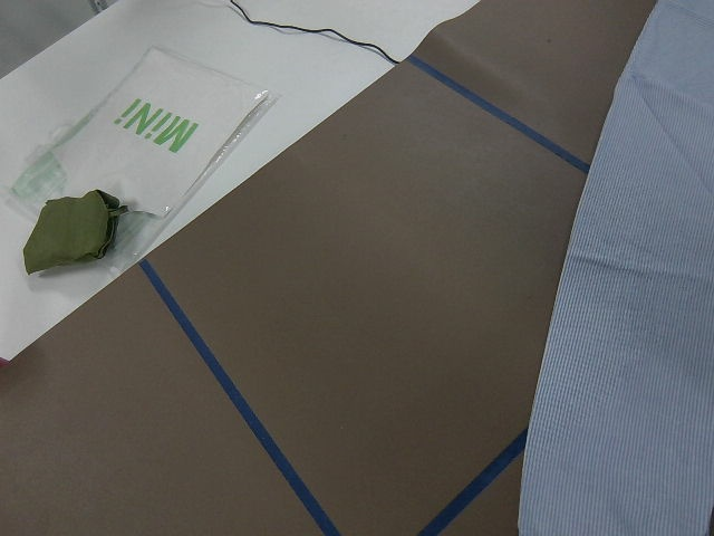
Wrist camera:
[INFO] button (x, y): Not visible
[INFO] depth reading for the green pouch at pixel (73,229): 70.8 cm
